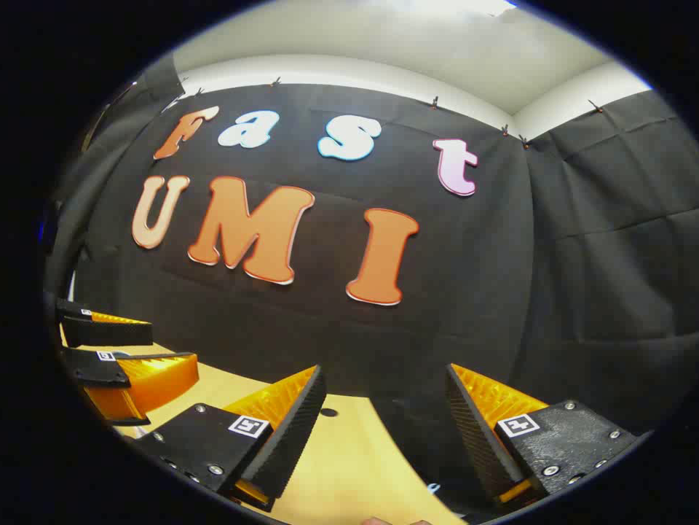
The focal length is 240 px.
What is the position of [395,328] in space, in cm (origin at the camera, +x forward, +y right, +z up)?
(62.4, 12.7, -21.2)

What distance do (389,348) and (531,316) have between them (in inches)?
20.99

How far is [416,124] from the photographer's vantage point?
71.8 cm

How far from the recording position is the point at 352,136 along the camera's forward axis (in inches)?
27.59

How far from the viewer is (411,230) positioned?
64.4 cm

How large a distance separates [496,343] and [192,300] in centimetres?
102.5

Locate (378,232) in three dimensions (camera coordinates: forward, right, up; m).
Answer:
(0.640, 0.081, 0.096)

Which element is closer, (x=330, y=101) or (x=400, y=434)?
(x=400, y=434)

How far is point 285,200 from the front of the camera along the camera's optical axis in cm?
64.9

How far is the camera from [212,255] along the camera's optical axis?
63.9 cm

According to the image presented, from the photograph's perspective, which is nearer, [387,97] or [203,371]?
[203,371]

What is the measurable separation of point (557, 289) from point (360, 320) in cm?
67.4

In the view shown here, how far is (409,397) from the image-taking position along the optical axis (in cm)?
60.6

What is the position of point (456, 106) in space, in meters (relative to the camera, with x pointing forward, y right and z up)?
(1.206, 0.721, 1.312)

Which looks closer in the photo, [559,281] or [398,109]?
[559,281]

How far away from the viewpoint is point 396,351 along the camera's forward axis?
2.034 ft

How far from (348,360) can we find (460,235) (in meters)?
0.544

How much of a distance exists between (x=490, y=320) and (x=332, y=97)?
3.721 feet

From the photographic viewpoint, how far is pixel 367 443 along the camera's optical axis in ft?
1.220

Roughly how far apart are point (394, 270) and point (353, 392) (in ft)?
1.475

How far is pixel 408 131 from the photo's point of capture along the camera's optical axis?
27.89 inches
